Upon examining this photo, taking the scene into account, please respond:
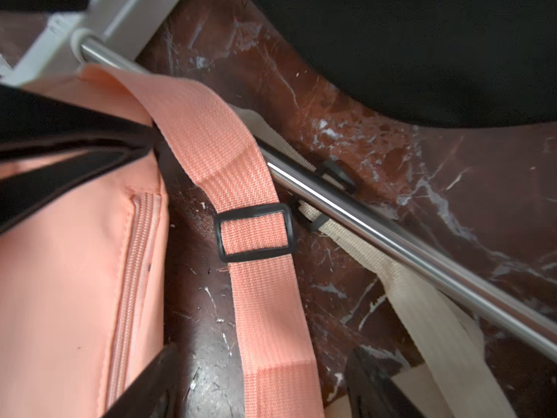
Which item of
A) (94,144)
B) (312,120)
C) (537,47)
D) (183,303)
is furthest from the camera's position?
(312,120)

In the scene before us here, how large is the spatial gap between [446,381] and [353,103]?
16.6cm

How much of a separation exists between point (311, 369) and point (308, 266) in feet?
0.181

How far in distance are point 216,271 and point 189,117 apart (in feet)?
0.309

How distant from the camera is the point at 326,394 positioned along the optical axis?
0.153 metres

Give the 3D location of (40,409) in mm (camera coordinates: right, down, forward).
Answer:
(-134, 105, 131)

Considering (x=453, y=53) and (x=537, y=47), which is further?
(x=453, y=53)

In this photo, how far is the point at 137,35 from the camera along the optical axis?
0.191 m

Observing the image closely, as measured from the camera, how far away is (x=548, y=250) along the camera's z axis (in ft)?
0.547

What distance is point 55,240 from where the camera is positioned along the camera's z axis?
0.451 feet

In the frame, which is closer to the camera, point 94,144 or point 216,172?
point 94,144

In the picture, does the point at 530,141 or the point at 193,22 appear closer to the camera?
the point at 530,141

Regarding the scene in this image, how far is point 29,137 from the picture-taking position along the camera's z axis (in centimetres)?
5.6

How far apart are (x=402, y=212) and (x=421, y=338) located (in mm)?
71

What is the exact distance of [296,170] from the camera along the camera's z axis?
14.1cm

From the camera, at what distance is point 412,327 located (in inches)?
5.55

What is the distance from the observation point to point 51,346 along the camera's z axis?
0.135 m

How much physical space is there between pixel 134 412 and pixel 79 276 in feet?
0.369

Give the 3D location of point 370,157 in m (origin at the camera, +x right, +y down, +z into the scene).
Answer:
(0.063, -0.033, 0.181)

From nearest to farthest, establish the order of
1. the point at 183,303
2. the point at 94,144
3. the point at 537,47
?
1. the point at 94,144
2. the point at 537,47
3. the point at 183,303

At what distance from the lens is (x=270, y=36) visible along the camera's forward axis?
202 millimetres

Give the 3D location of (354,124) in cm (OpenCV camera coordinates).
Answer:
(5.4, -5.6, 18.6)

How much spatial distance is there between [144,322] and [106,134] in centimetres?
10.2
